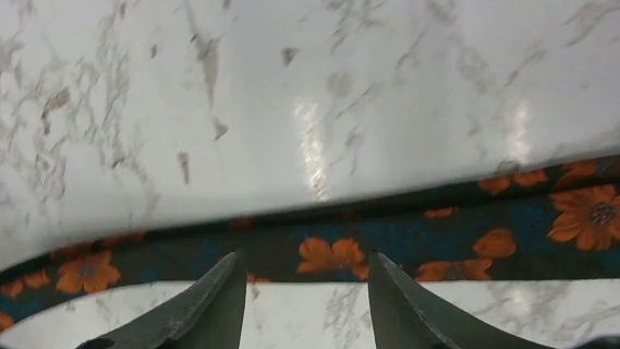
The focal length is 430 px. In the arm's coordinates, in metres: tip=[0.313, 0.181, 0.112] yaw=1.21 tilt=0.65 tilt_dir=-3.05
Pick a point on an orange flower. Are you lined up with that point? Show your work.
Orange flower: at (595, 215)
Where the gripper would land if lowered straight down: (363, 191)
Error right in the image ≈ 0.115 m
Error up in the image ≈ -0.002 m
Image right, in the arm's axes = (cos(yaw), sin(yaw)) = (cos(1.21), sin(1.21)) = (0.353, 0.936)
Image up, in the arm's axes = (-sin(yaw), cos(yaw)) = (-0.936, 0.353)
Move = error right × image right + error up × image up = 0.115 × (0.353, 0.936) + (-0.002) × (-0.936, 0.353) = (0.042, 0.107) m
Target = tip + move = (0.313, 0.181) + (0.042, 0.107) = (0.355, 0.288) m
Distance to move = √(0.042² + 0.107²) = 0.115 m
Lined up (within 0.02 m)? 0.115 ≥ 0.02, so no
